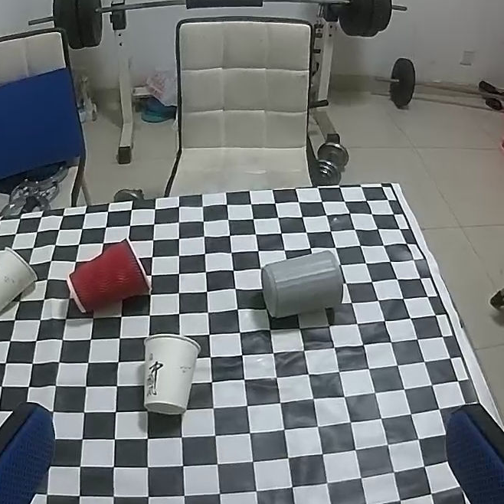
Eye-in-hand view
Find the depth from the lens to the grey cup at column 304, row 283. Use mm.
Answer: Approximately 664mm
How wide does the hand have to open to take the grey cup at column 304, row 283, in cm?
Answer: Approximately 8.1cm
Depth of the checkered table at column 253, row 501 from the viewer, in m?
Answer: Approximately 0.532m
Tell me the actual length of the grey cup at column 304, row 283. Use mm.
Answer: Approximately 118mm
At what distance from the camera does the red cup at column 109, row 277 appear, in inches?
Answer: Approximately 26.4in
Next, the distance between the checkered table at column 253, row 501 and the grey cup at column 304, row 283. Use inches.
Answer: Approximately 12.0in
